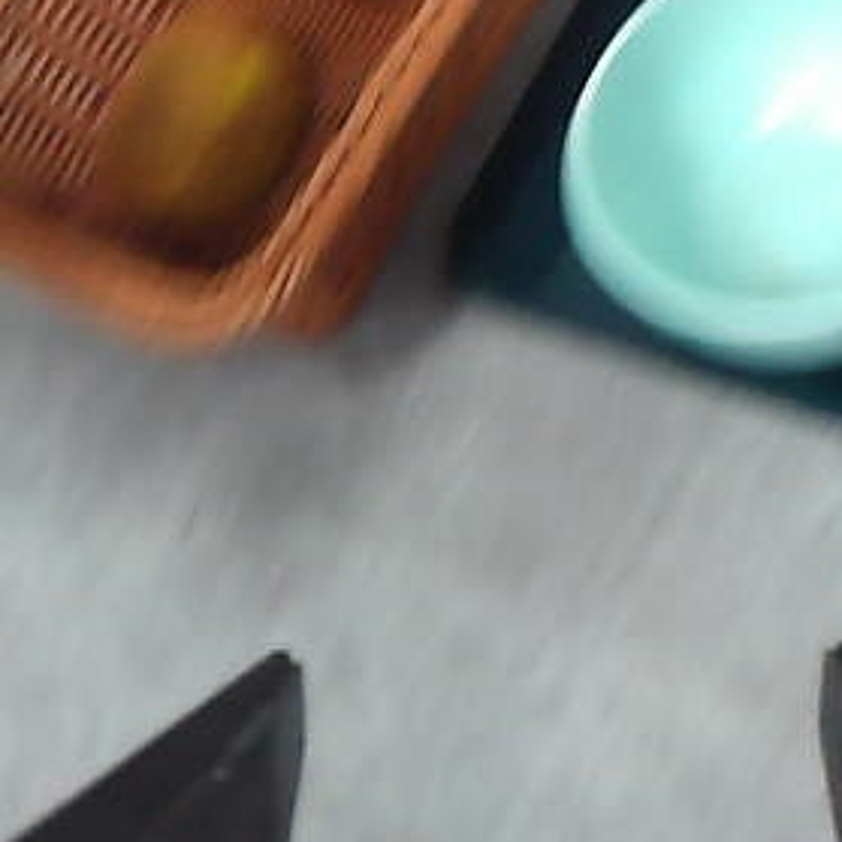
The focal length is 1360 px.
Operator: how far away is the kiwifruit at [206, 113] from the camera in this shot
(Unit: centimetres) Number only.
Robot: 43
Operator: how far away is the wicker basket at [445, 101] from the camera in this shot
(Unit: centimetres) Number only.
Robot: 43
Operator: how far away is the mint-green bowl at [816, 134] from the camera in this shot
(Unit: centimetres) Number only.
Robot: 39
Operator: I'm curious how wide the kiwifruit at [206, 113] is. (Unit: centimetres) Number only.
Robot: 6
